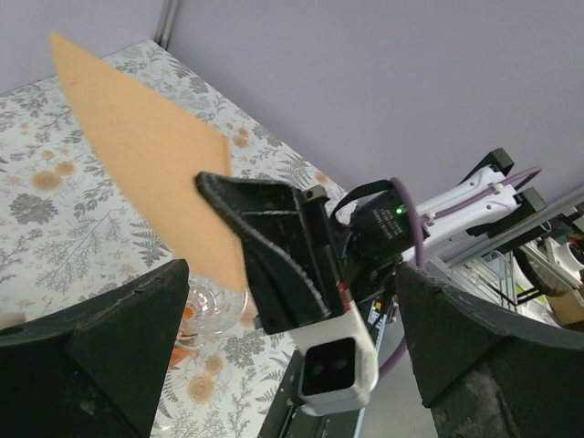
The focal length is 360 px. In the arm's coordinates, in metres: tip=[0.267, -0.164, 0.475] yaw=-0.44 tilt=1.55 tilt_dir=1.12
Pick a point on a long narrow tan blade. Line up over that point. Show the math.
Long narrow tan blade: pixel (152, 146)
Going straight down, the gripper lands at: (126, 428)
Gap right in the image ≈ -0.067 m, after correcting for the viewing angle (in raw pixels, the point is right of the landing spot)
Gap up in the image ≈ 0.068 m
Image right, in the arm's axes = (cos(yaw), sin(yaw)) = (cos(-0.44), sin(-0.44)) = (0.905, -0.426)
Image up, in the arm's axes = (-sin(yaw), cos(yaw)) = (0.426, 0.905)
Move = gap right × image right + gap up × image up = -0.067 × (0.905, -0.426) + 0.068 × (0.426, 0.905) = (-0.032, 0.090) m
New position = tip + move = (0.267, -0.164) + (-0.032, 0.090) = (0.235, -0.074) m
Distance to move = √((-0.032)² + 0.090²) = 0.096 m
Lined up already (within 0.02 m)? 0.096 ≥ 0.02, so no
